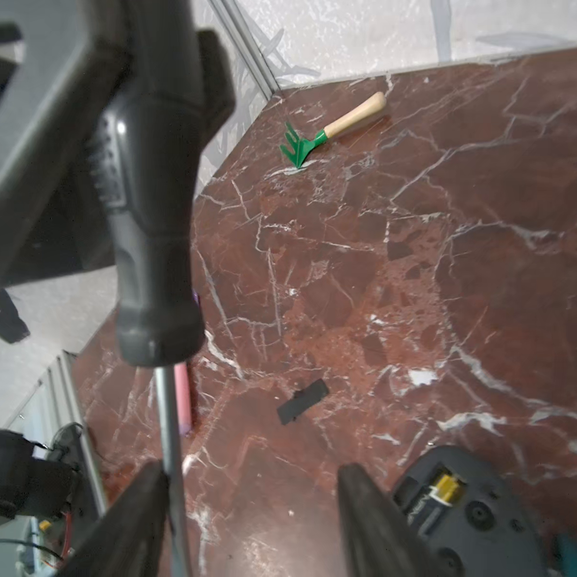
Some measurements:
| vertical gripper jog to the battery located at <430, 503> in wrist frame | 10 cm down |
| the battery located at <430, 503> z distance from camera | 19 cm |
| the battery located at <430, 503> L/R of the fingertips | Right |
